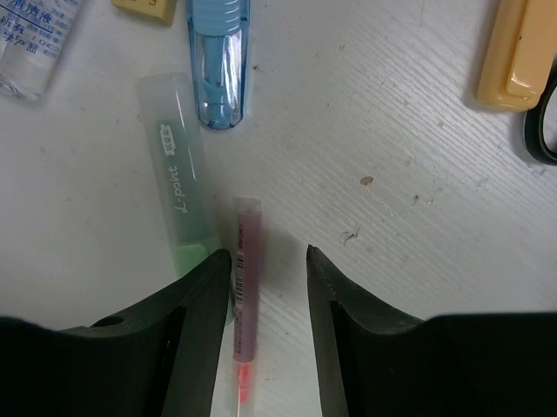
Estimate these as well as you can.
left/right distance from the fingertips to the thin pink plastic pen seen at column 247, row 261

1.0 centimetres to the left

